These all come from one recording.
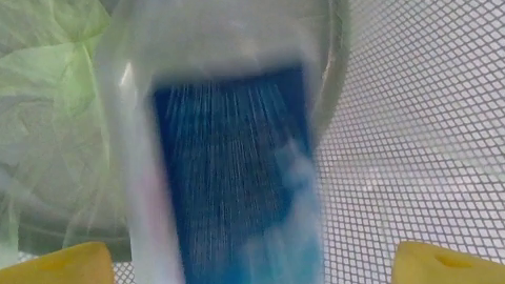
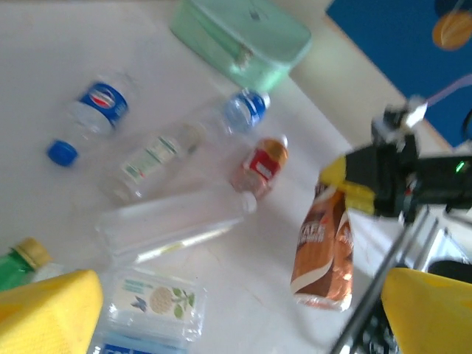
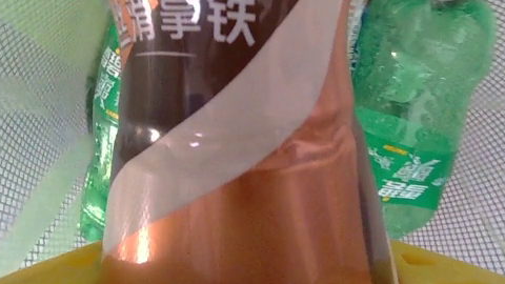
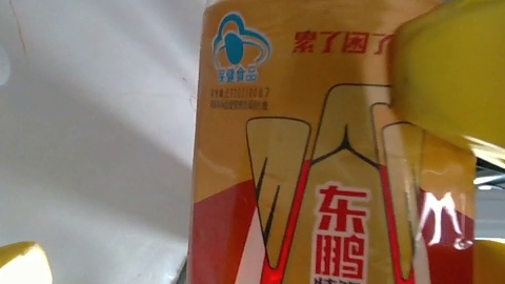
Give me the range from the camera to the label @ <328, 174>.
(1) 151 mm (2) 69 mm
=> (2) 69 mm
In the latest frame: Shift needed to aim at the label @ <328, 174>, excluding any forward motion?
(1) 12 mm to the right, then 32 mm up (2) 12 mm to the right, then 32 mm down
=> (1) 12 mm to the right, then 32 mm up
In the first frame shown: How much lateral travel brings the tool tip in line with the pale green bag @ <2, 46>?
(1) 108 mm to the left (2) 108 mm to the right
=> (1) 108 mm to the left
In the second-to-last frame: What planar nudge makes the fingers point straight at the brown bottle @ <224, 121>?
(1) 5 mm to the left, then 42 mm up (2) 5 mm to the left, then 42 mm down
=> (1) 5 mm to the left, then 42 mm up
